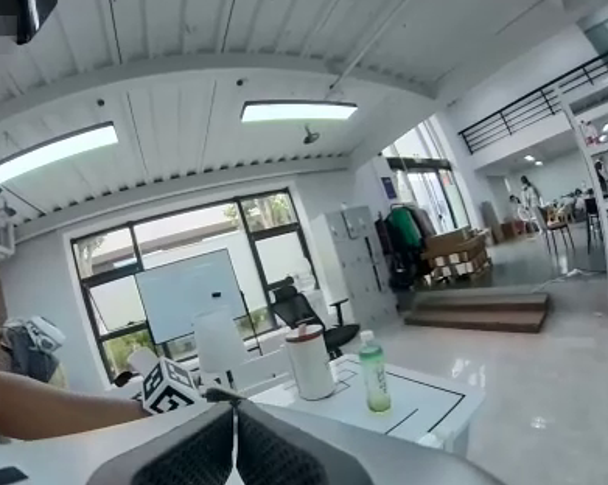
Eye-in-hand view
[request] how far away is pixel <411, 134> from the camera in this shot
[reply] 6.55 meters
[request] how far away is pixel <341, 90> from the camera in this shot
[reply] 2.55 meters
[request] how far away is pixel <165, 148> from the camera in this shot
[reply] 2.27 meters
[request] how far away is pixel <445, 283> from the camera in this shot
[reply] 3.83 meters
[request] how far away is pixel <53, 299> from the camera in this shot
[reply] 1.85 meters
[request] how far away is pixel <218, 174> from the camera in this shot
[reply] 3.24 meters
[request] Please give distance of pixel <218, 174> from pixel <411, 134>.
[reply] 5.69 meters
